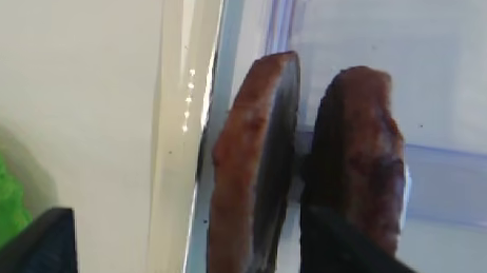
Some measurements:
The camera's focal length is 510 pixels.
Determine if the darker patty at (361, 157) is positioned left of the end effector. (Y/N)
N
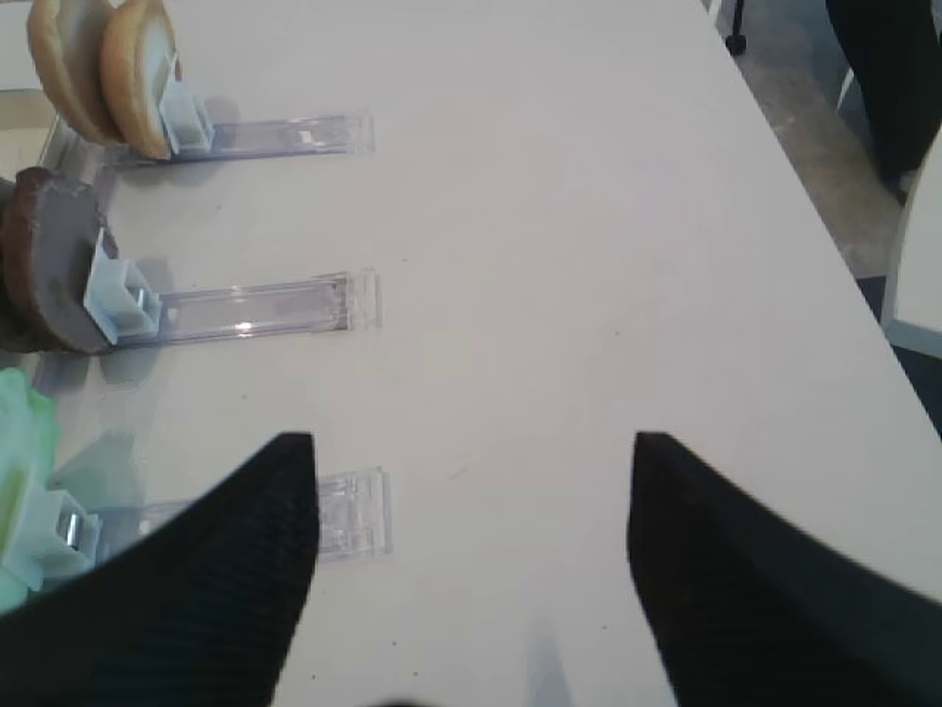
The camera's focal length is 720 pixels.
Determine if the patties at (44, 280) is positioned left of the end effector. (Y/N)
Y
